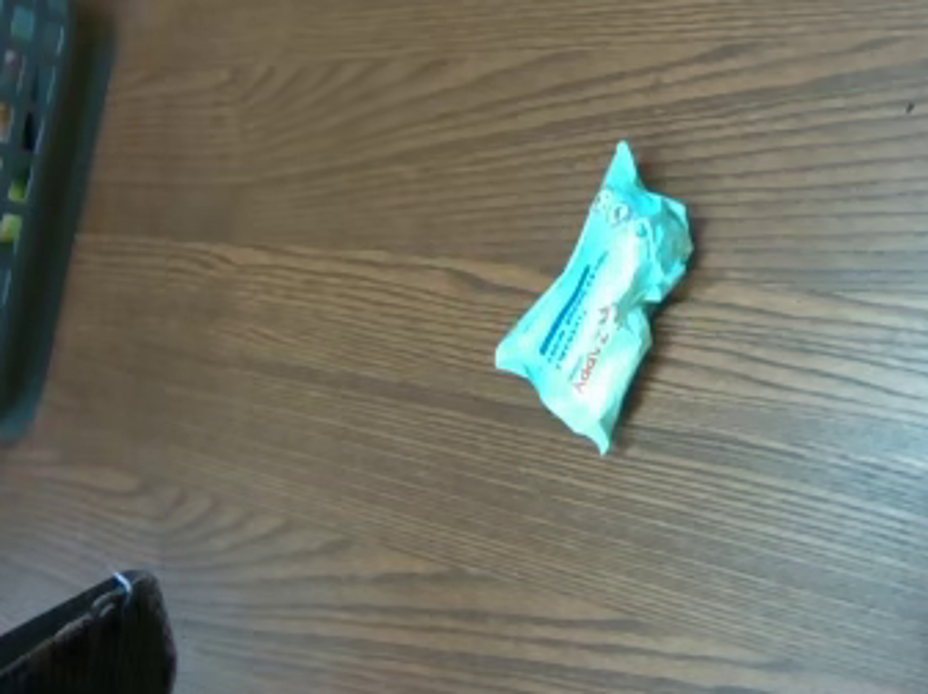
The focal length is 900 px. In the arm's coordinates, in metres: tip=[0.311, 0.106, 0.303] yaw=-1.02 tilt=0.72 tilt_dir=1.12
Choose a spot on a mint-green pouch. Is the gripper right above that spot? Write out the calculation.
Mint-green pouch: pixel (571, 348)
Spot straight below the gripper: (924, 487)
Offset right in the image ≈ -0.151 m
Offset up in the image ≈ 0.062 m
Image right, in the arm's axes = (cos(yaw), sin(yaw)) = (cos(-1.02), sin(-1.02)) = (0.523, -0.852)
Image up, in the arm's axes = (-sin(yaw), cos(yaw)) = (0.852, 0.523)
Move = offset right × image right + offset up × image up = -0.151 × (0.523, -0.852) + 0.062 × (0.852, 0.523) = (-0.026, 0.161) m
New position = tip + move = (0.311, 0.106) + (-0.026, 0.161) = (0.285, 0.267) m
Distance to move = √((-0.026)² + 0.161²) = 0.163 m
Lined up (within 0.02 m)? 0.163 ≥ 0.02, so no
